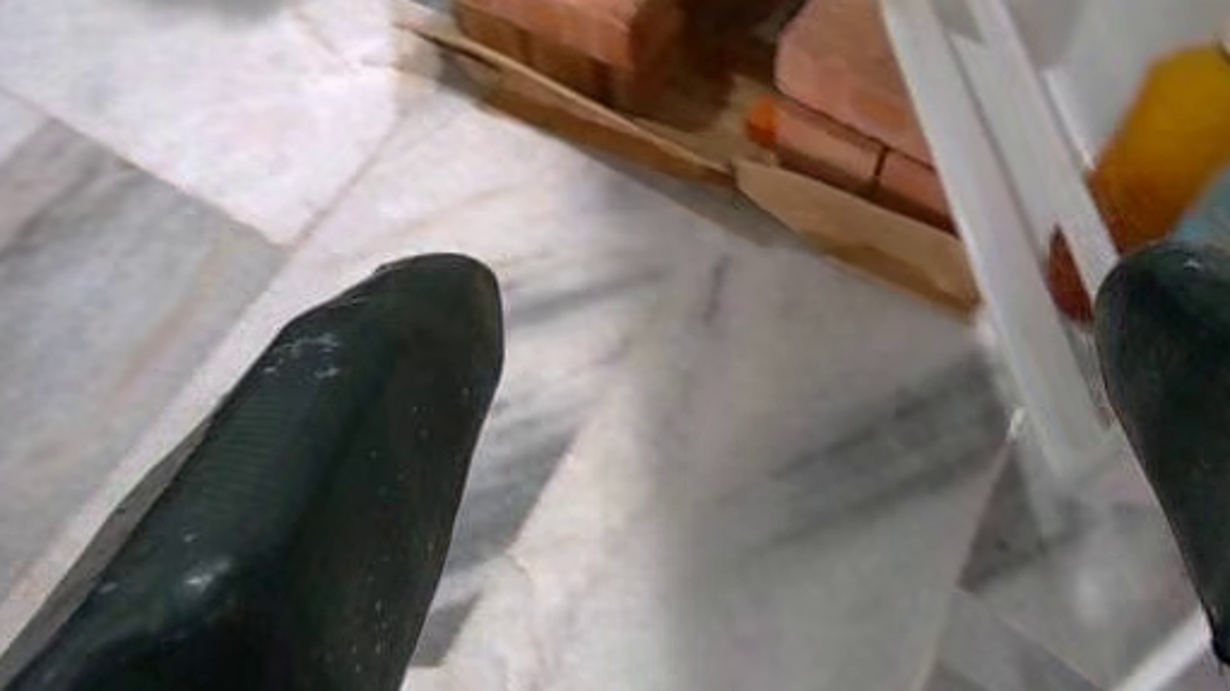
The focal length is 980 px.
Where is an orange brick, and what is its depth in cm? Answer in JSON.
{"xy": [824, 150], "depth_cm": 81.6}
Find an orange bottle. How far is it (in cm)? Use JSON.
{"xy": [1219, 97], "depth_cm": 37.7}
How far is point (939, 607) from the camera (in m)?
0.73
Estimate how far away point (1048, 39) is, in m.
0.58
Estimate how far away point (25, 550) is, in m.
0.75
